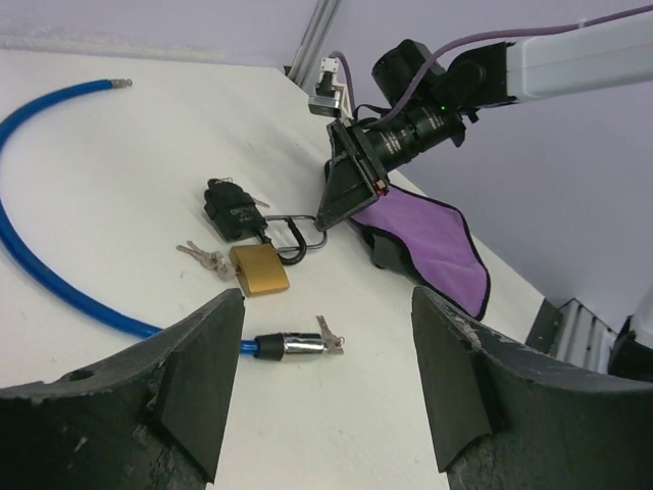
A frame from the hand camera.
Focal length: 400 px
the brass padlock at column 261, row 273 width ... 4.6 centimeters
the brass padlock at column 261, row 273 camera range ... 39.6 centimeters
